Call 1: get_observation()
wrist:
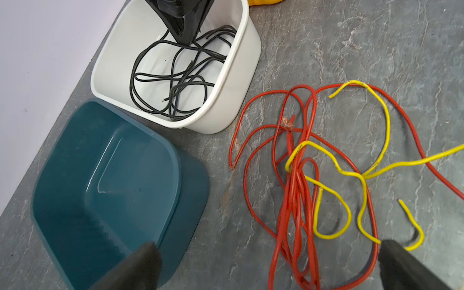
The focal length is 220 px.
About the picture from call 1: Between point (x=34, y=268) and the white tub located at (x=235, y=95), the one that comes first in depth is the white tub located at (x=235, y=95).
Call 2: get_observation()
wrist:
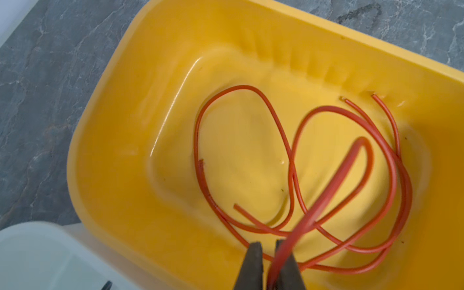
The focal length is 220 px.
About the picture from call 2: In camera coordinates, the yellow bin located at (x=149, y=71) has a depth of 17.4 cm.
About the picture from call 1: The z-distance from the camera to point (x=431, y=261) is 15.0 cm.
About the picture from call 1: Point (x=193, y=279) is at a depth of 25.8 cm.
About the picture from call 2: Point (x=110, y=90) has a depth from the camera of 15.6 cm.
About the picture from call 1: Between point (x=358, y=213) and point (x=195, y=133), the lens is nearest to point (x=358, y=213).
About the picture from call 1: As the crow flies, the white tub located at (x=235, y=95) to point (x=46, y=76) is 48.0 cm.
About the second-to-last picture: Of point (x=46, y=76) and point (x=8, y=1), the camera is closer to point (x=8, y=1).
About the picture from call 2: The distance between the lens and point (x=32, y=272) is 19.3 cm.
